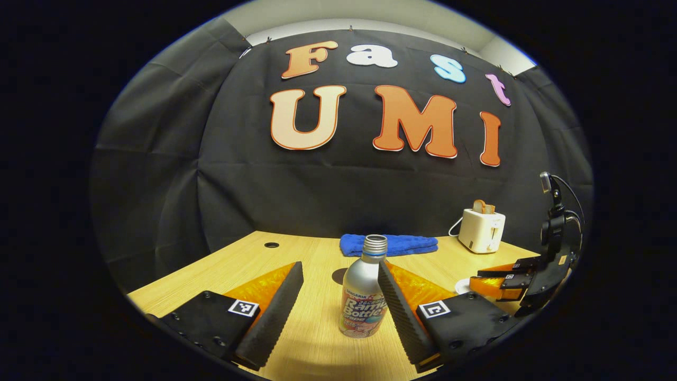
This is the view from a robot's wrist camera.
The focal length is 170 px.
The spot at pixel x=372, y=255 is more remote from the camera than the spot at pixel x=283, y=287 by 2.8 inches.
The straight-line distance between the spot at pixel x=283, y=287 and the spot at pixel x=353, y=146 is 21.0 inches.
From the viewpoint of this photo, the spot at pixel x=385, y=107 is 20.6 inches away.
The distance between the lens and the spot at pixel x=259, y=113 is 21.7 inches.
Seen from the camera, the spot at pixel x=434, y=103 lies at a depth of 20.0 inches.
